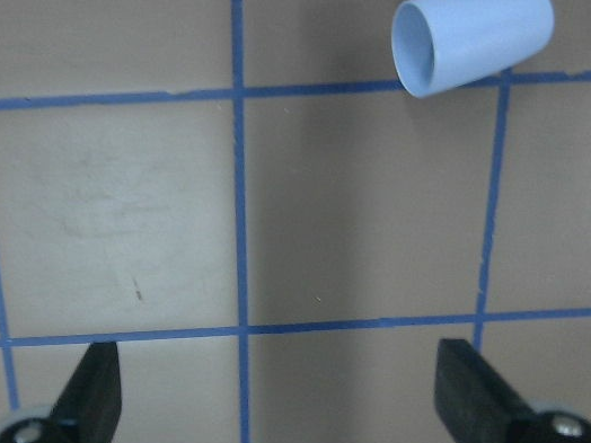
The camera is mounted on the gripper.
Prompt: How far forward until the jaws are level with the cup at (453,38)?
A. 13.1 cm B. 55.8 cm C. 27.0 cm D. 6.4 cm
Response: C

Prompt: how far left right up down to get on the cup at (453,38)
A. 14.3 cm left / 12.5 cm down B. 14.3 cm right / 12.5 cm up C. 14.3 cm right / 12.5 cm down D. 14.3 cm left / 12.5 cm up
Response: B

